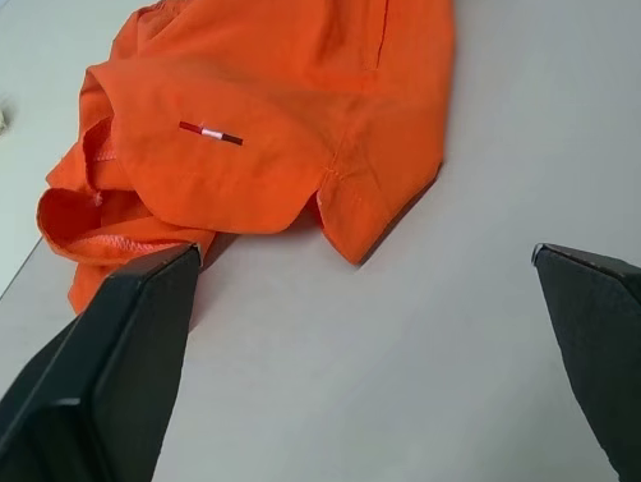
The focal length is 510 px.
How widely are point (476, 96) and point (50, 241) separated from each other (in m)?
0.230

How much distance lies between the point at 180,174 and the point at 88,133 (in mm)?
71

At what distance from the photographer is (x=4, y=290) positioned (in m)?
0.320

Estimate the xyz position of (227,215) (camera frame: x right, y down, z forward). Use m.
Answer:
(-0.047, -0.013, 0.253)

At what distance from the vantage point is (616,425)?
0.076 metres

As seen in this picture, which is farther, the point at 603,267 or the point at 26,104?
the point at 26,104

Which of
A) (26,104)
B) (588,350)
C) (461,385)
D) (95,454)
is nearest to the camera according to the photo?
(95,454)

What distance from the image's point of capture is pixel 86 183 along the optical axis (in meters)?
0.283

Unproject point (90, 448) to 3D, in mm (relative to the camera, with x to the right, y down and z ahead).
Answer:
(-28, 25, 61)

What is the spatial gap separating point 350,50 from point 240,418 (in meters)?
0.214

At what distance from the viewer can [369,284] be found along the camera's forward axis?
0.729 feet

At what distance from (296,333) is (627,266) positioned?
0.515 feet

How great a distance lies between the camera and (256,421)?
0.205 metres

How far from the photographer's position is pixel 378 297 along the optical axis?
217 mm

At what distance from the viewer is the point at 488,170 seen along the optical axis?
0.763 feet

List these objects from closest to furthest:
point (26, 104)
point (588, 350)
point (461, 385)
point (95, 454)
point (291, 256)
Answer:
point (95, 454) < point (588, 350) < point (461, 385) < point (291, 256) < point (26, 104)

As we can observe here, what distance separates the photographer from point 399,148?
9.62 inches

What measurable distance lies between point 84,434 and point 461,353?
0.154 meters

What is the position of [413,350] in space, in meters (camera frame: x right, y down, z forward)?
(0.036, 0.043, 0.198)

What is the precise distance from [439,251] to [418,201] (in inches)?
1.18

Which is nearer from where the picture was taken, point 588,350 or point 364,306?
point 588,350

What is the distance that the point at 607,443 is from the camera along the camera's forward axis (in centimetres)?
7.8

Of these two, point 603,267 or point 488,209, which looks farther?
point 488,209
